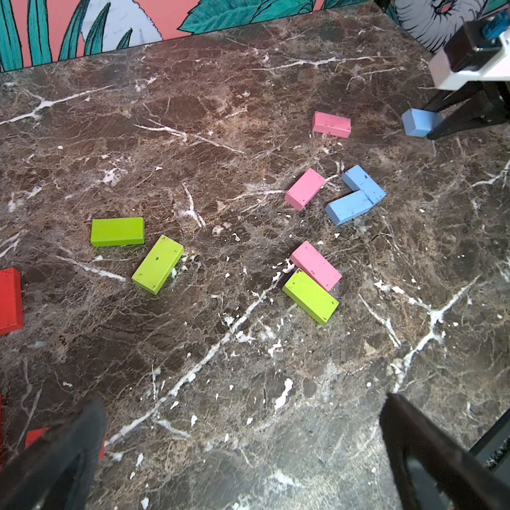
Always grabbing the rightmost remaining item in view, which of the paired pink block seen at column 306, row 257 or the paired lime green block seen at column 153, row 271 gets picked second?
Answer: the paired lime green block
I want to add a text label beside the paired pink block seen at column 306, row 257 on its side facing the gripper. Should it go to the right or left of the paired pink block seen at column 306, row 257?
Answer: left
If this photo were rotated a quarter turn clockwise, which part would the paired lime green block seen at column 153, row 271 end up in, bottom or top?
Answer: top
